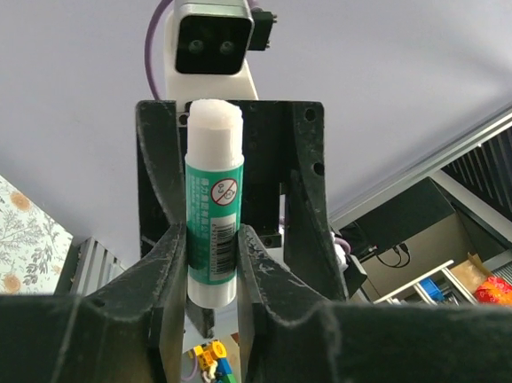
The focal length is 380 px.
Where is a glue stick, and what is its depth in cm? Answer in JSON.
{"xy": [216, 121], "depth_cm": 11.4}
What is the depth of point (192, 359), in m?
0.870
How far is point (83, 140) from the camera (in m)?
0.709
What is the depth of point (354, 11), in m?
0.640
